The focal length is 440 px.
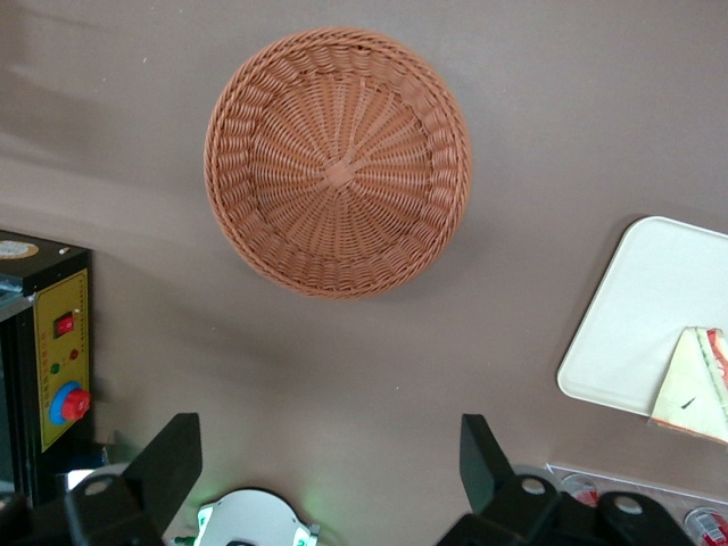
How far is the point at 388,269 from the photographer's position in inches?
21.13

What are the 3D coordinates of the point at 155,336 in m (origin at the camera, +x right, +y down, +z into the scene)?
(-0.303, 0.082, 0.628)

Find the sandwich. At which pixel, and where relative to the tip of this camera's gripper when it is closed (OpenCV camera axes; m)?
[695,380], offset (0.431, 0.077, 0.395)

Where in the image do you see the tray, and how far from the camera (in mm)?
(648, 331), 585 mm

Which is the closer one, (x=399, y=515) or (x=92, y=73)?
(x=92, y=73)

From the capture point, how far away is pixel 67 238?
1.914 feet

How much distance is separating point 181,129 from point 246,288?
0.21 m

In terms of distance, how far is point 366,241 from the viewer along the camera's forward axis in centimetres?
54.9

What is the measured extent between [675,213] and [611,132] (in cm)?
13.1

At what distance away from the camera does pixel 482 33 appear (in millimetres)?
478

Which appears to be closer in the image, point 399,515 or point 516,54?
point 516,54

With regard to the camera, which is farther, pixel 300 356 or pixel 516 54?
pixel 300 356

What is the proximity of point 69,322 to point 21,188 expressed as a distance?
0.18 metres

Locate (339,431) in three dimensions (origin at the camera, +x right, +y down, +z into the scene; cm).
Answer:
(-4.2, 23.1, 66.8)

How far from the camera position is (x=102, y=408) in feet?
2.22

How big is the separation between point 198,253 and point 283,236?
0.411ft

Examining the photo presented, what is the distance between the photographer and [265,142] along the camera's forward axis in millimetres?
516

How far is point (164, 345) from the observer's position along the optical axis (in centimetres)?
63.3

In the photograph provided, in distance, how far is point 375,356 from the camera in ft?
2.04

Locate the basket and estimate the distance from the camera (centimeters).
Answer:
[338,162], 51.9 centimeters
